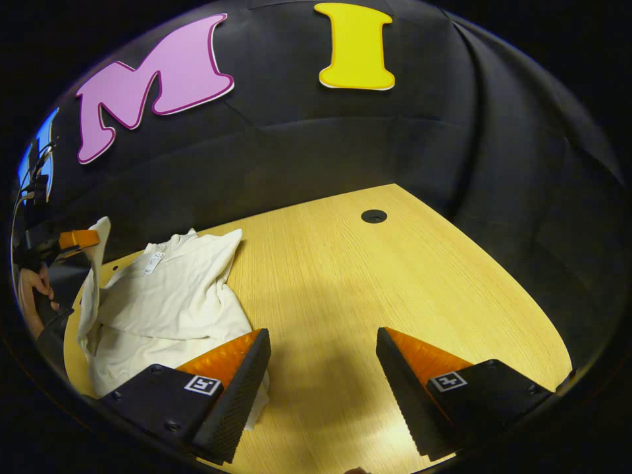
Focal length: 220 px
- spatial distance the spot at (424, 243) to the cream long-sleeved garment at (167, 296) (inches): 18.9
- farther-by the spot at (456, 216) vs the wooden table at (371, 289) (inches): 13.0
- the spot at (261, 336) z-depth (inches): 5.1
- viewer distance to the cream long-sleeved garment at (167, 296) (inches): 12.0
